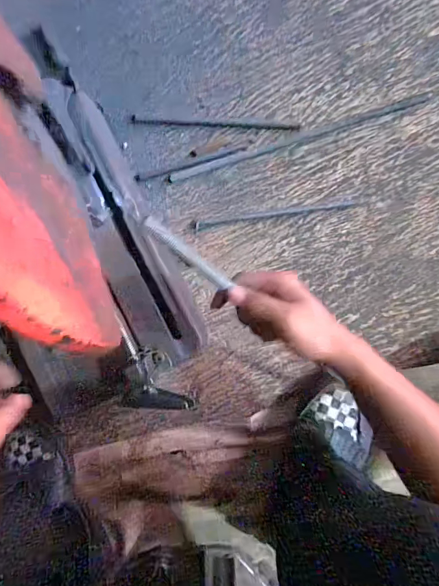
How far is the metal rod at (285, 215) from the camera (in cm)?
57.6
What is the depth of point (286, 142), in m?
0.563
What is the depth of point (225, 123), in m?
0.578
